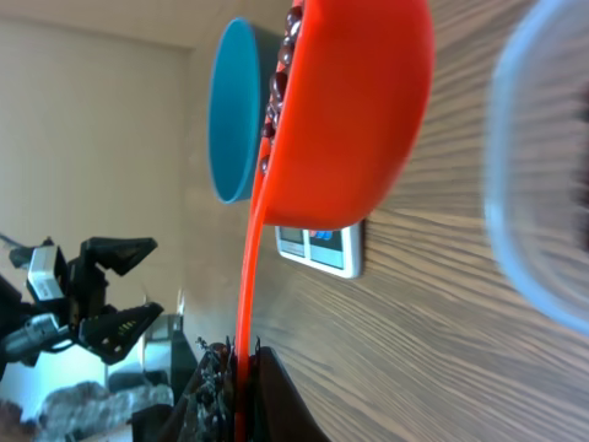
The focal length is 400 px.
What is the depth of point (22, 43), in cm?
94.5
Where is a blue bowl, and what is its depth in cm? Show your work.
Pixel: (246, 62)
Edges: (219, 198), (252, 25)
Span in the image = √((252 - 219)² + (198 - 25)²) = 176 px
Real span ≈ 16.5 cm
Distance = focal length · real span / span in the image = 400 · 16.5 / 176 = 37.5 cm
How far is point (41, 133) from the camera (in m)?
0.992
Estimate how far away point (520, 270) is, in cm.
13.8
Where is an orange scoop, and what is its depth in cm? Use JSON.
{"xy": [308, 172], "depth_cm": 9.5}
